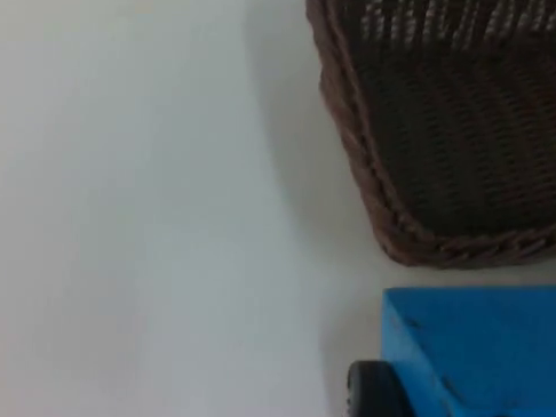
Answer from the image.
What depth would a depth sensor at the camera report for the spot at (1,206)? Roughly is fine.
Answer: 36cm
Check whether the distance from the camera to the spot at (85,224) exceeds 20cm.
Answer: yes
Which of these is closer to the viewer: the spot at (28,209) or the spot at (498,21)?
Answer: the spot at (28,209)
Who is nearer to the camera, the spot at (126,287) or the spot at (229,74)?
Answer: the spot at (126,287)
